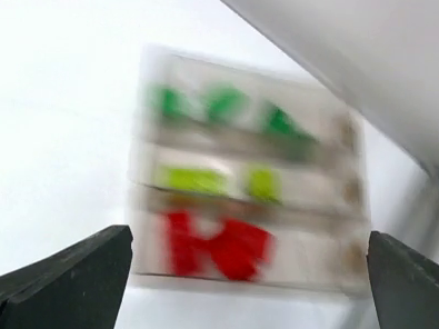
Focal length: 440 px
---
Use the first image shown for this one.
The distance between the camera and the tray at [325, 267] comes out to 46.8 cm.
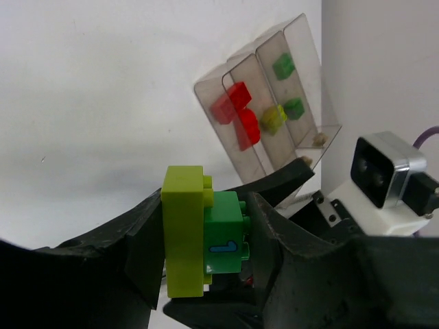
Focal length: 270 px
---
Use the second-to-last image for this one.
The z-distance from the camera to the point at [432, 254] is 52.5 cm.
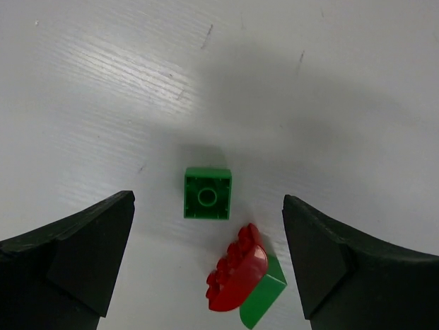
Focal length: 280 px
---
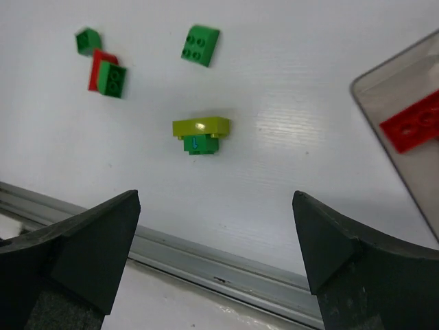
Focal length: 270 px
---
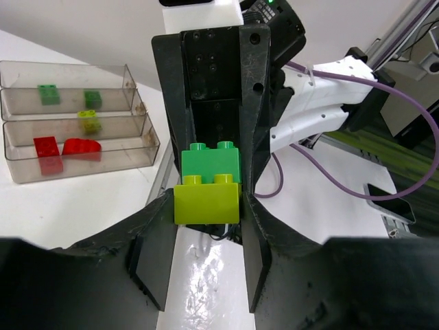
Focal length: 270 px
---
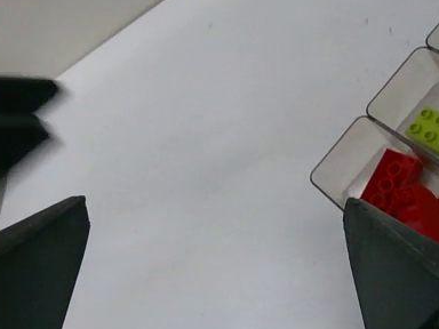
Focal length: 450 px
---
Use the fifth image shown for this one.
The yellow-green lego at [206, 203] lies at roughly 13.6 cm from the camera.
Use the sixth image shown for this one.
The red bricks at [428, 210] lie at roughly 35.9 cm from the camera.
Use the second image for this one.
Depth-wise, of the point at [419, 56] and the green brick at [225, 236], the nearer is the green brick at [225, 236].
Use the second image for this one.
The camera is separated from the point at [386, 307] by 3.2 cm.
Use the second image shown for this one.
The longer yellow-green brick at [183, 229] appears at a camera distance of 12.6 cm.
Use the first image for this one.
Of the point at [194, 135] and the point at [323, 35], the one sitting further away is the point at [323, 35].
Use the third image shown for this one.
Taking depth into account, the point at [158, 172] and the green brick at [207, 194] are 4.2 cm apart.
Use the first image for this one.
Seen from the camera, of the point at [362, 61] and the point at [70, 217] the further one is the point at [362, 61].
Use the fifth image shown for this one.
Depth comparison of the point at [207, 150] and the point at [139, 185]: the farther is the point at [139, 185].
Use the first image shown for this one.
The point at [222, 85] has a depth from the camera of 54.2 cm.
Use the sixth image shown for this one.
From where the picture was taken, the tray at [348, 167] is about 43.1 cm away.
